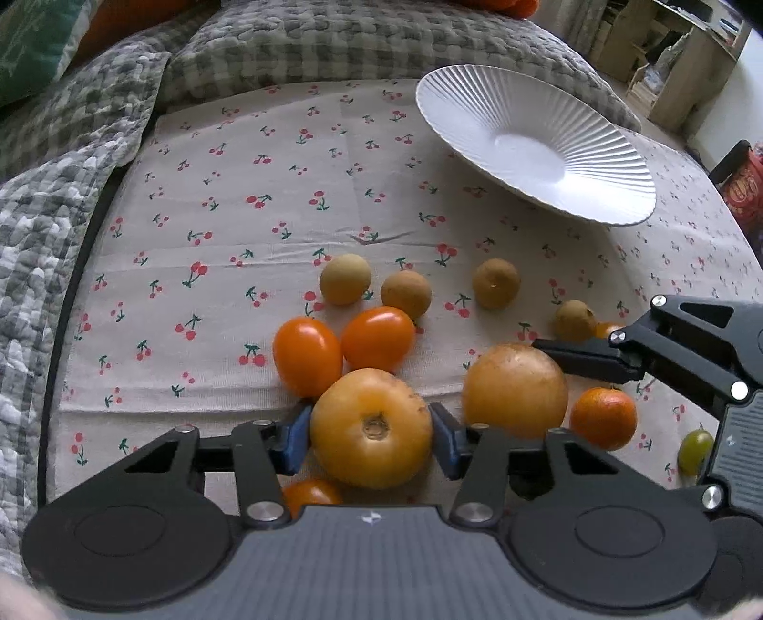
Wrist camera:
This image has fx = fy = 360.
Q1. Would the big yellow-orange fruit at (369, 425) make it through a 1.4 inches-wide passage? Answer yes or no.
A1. no

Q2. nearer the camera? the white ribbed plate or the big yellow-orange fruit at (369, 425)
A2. big yellow-orange fruit

